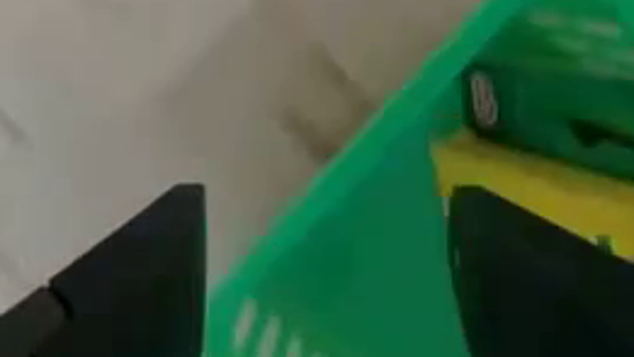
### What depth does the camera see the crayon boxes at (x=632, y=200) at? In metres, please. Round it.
Its depth is about 0.13 metres.

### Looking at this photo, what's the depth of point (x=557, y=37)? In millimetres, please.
About 133 millimetres from the camera.

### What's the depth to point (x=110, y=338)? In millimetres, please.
Somewhere near 65 millimetres.

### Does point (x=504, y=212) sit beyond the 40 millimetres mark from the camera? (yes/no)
yes

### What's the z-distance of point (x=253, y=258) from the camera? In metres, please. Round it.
It's 0.13 metres away.

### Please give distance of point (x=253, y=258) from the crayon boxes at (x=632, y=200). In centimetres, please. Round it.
Around 6 centimetres, point to point.

